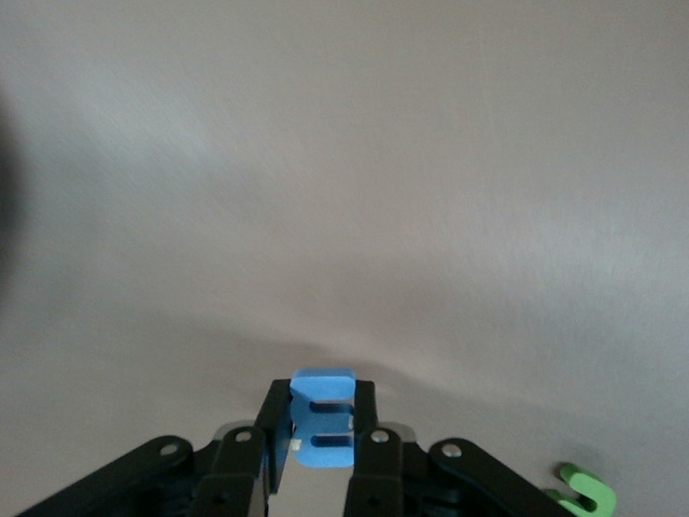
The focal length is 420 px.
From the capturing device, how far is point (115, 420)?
0.610 feet

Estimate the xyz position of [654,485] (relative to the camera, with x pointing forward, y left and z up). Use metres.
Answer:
(0.187, -0.138, -0.100)

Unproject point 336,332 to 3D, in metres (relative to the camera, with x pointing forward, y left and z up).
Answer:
(0.181, 0.005, -0.030)

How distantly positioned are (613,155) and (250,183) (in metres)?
0.153

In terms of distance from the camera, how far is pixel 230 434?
12.0 cm

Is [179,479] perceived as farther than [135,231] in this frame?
No

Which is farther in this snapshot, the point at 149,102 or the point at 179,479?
the point at 149,102

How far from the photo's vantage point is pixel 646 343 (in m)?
0.181

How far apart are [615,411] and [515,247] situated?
87mm

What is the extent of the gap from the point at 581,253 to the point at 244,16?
0.173 m

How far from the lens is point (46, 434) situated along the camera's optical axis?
7.35 inches

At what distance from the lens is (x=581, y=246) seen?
177 millimetres

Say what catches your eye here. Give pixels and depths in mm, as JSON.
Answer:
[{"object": "green letter", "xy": [582, 491], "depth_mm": 181}]

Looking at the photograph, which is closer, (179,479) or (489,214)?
(179,479)

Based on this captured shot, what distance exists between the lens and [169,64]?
172mm

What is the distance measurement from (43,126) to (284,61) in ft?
0.347

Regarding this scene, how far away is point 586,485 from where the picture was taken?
7.10 inches

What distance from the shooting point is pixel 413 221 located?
0.177 meters
